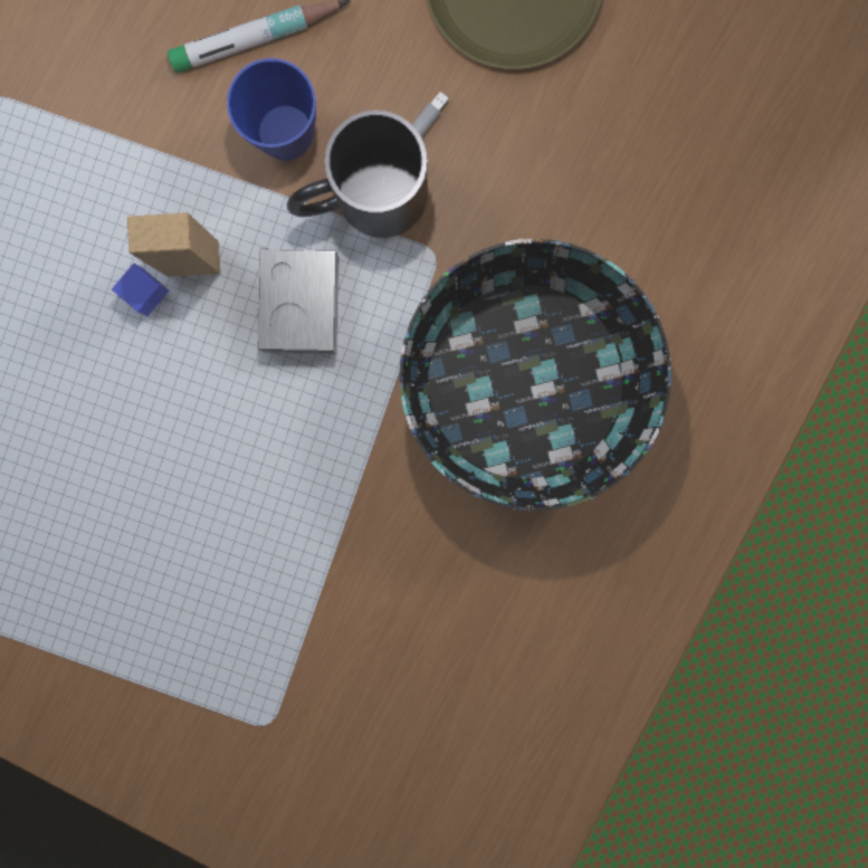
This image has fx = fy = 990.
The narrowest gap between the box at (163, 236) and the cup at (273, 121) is 0.07 m.
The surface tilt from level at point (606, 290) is 77°.
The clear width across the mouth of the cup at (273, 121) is 0.06 m.
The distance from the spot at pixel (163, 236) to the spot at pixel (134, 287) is 0.09 m.
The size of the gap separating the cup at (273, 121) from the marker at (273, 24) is 0.05 m.
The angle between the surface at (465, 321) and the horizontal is 0°.
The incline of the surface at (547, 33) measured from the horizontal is 1°.
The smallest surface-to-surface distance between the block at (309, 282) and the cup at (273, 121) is 0.07 m.
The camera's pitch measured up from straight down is 1°.
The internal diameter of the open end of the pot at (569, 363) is 0.19 m.
